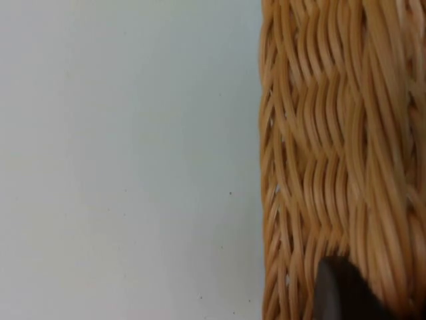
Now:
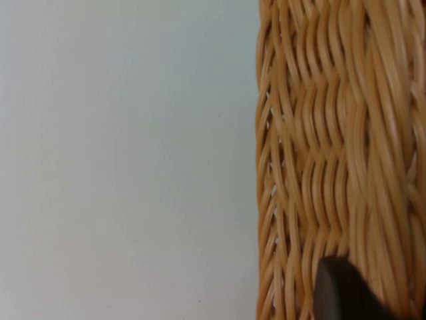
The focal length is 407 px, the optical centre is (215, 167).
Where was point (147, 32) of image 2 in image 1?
out of view
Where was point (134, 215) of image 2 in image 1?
[40, 95]
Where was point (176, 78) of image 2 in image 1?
out of view
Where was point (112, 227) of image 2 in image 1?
[14, 110]
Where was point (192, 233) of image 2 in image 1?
[115, 117]
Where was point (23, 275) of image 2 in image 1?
out of view
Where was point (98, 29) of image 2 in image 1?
out of view
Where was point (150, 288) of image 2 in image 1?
[69, 178]
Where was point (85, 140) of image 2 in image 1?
out of view
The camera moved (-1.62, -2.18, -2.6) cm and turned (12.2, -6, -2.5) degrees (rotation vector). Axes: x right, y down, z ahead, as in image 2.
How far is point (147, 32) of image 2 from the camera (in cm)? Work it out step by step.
Same point in image 1: out of view, so can't triangulate
Estimated depth ≈ 27.9 cm
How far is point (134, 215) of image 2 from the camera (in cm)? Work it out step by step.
Same point in image 1: (40, 95)
Lens distortion: small
Corrected for the turn = (40, 95) rotated by (-12.2, 6, 2.5) degrees = (92, 177)
Shift in x = 92 − 134 = -42 px
Pixels from centre = 92 − 215 = -123 px
Depth = (focal length × move right − pixels from centre × move ahead) ÷ shift = (407 × (-1.62) − (-123) × (-2.6)) ÷ (-42) = (-659.34 − 319.8) ÷ (-42) = -979.14 ÷ (-42) = 23.3 cm
